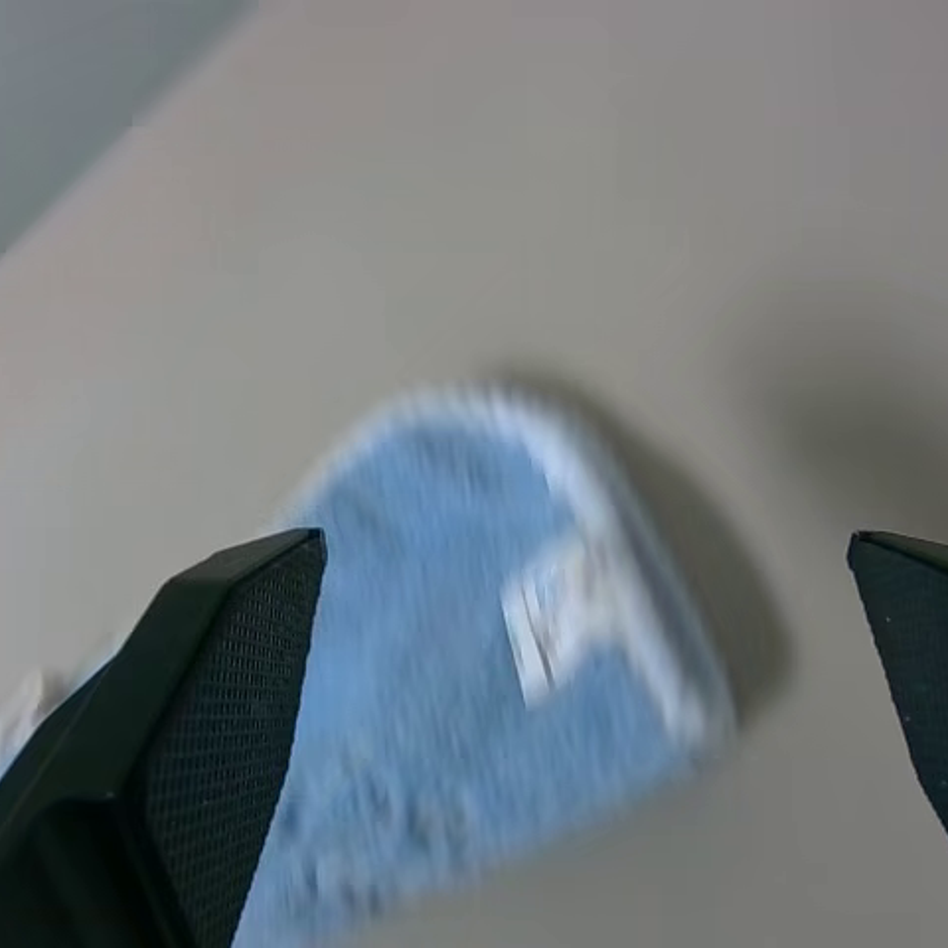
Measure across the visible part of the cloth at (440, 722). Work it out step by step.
Physical span ≈ 10.6 cm
Endpoints: (322, 468), (505, 860)
Span in the image = √((505 - 322)² + (860 - 468)²) = 433 px
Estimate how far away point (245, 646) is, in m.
0.075
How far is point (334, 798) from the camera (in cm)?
18.0
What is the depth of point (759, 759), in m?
0.137
